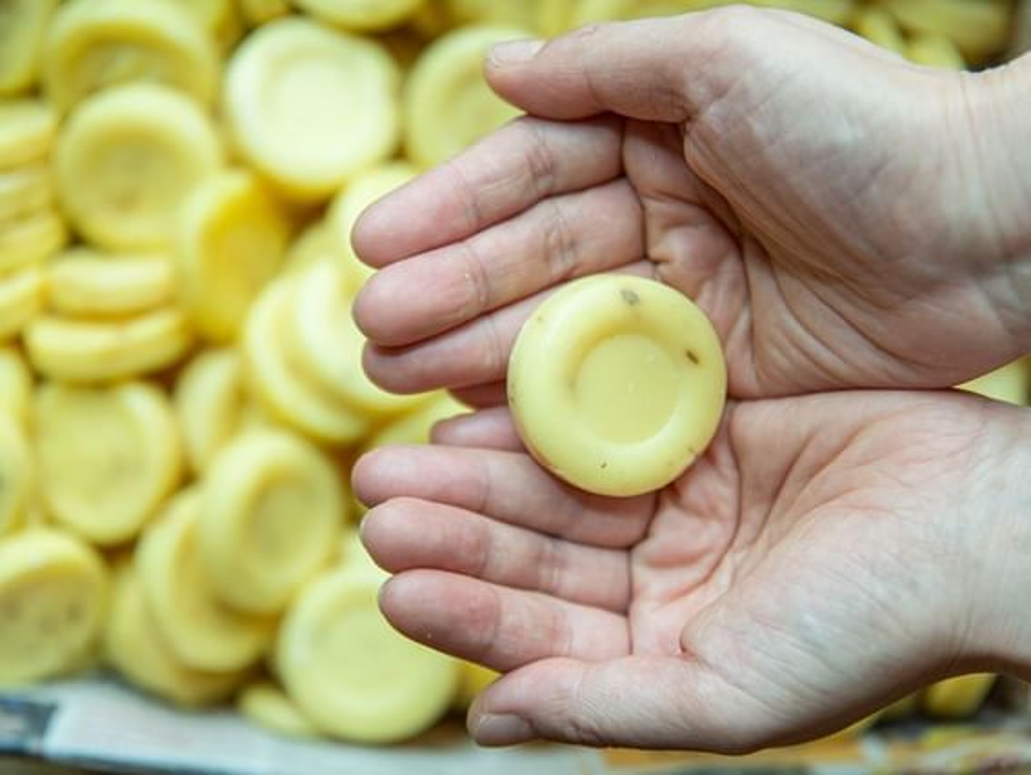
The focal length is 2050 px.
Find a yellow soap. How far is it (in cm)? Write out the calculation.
Location: (617, 384)
Opposite edges: (599, 493), (635, 277)
Span in pixels = √((635 - 599)² + (493 - 277)²) = 219 px
Actual span ≈ 5.6 cm
Distance = focal length × actual span / span in pixels = 2050 × 5.6 / 219 = 52.4 cm
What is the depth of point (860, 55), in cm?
49.3
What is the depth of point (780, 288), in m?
0.53
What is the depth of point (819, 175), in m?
0.49
